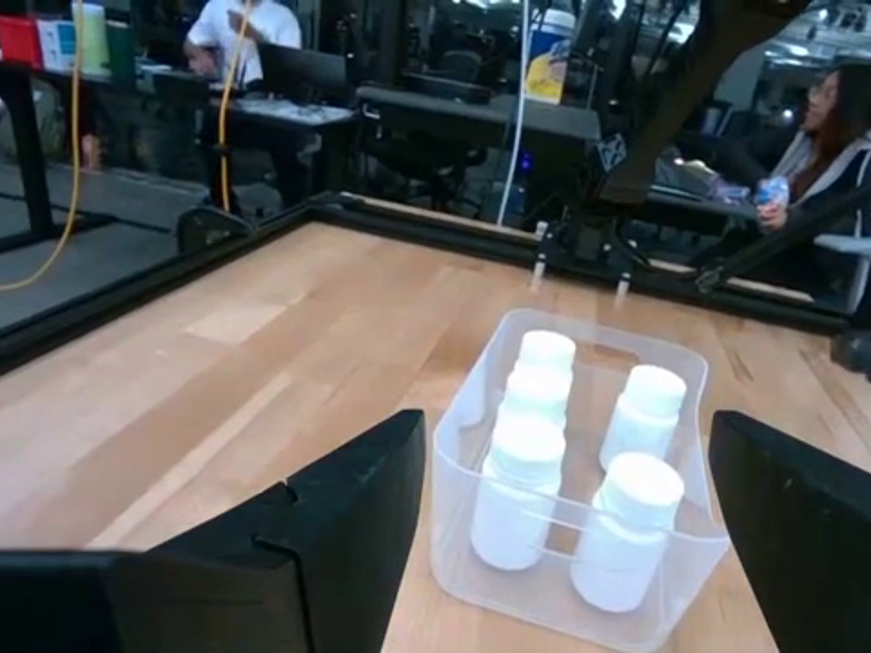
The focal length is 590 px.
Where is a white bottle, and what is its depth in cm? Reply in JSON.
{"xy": [623, 545], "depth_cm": 24.6}
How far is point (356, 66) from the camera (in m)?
2.287
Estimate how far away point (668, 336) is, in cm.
63.9
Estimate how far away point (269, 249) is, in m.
0.662
